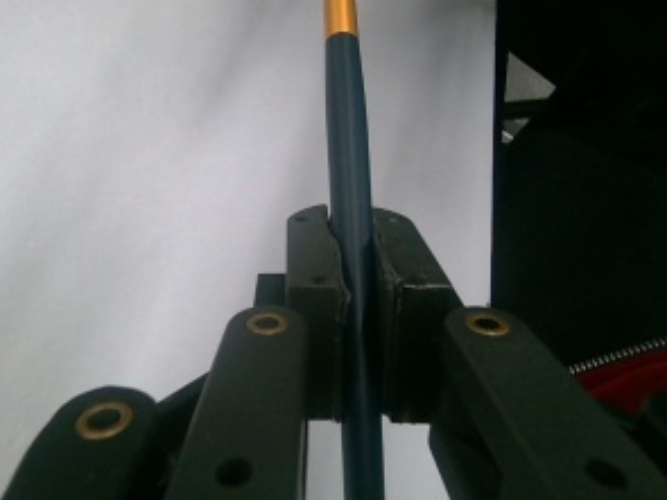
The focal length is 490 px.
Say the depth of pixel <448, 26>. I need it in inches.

Roughly 12.1 in

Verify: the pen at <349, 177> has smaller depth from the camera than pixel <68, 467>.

No

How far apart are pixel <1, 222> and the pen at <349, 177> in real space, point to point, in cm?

Roughly 11.2 cm

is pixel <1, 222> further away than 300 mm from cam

No

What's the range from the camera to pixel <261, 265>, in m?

Roughly 0.179 m

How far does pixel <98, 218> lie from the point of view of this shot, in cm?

Roughly 15.6 cm

